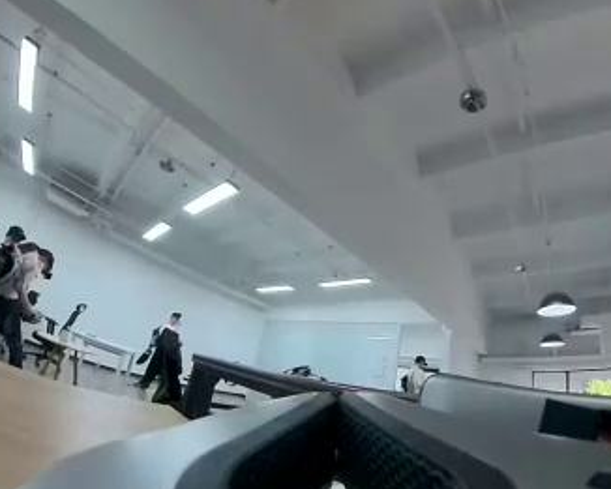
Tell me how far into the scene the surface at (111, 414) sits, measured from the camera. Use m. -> 0.75 m
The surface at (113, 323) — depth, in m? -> 4.90 m
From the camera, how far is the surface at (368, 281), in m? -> 5.53 m
